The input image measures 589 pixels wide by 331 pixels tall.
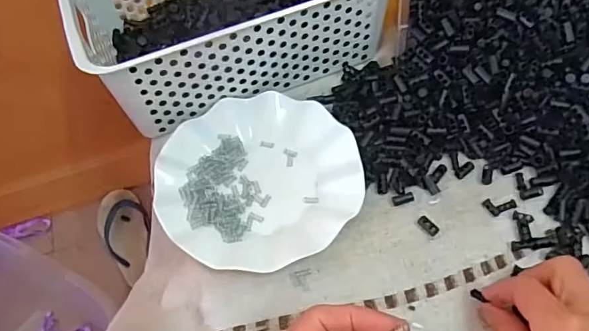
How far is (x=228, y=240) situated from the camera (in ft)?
1.375

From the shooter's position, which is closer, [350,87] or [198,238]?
[198,238]

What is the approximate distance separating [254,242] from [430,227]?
0.494 ft

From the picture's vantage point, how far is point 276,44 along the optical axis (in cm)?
46.0

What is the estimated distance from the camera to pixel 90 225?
996mm

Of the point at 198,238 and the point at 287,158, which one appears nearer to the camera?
the point at 198,238

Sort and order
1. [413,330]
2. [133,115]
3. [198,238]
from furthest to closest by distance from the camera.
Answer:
1. [133,115]
2. [198,238]
3. [413,330]

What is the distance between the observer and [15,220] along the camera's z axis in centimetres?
100.3

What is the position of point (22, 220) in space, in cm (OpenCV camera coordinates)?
(-56.0, 11.4, 101.3)

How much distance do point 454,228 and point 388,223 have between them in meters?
0.056

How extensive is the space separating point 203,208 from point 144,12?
0.277 m

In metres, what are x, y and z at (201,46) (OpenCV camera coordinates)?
(-0.081, -0.104, 0.428)

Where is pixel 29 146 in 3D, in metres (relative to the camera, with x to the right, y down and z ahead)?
(-0.479, -0.034, 0.890)

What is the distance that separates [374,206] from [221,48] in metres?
0.195

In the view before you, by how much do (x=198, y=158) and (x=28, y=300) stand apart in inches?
25.31

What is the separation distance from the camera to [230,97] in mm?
492

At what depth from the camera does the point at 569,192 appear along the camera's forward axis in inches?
16.67

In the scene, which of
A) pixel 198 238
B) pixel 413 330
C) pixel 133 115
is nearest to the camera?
pixel 413 330

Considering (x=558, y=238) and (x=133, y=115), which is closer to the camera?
(x=558, y=238)

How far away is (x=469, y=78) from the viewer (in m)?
0.452

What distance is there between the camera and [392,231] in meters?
0.425

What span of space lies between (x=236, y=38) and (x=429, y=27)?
180 mm
